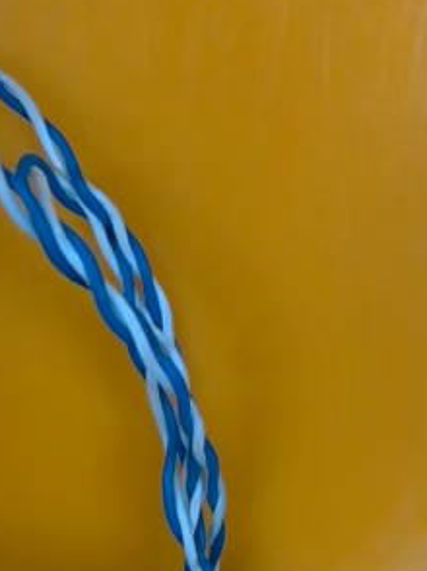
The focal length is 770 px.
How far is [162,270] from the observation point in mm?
88

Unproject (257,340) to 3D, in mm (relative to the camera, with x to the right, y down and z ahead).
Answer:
(5, 6, 90)

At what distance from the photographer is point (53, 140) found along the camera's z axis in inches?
3.29

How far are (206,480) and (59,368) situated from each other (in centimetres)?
2.2

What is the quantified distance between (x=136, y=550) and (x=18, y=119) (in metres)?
0.055

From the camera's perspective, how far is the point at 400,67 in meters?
0.082

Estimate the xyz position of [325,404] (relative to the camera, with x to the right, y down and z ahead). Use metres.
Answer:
(0.013, 0.014, 0.092)

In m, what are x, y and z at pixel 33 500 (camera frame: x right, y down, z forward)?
(-0.023, 0.027, 0.095)

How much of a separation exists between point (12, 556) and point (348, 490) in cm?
4.4

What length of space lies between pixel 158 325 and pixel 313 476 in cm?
2.8

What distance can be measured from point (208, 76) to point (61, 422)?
0.044 m

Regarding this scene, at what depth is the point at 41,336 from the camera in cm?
9.0

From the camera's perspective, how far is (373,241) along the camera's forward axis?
0.087 m

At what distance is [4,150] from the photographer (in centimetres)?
8.4

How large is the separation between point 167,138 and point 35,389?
0.034 meters

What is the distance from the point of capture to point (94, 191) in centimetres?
8.4

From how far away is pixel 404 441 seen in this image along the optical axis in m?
0.093

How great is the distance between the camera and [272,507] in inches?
3.76
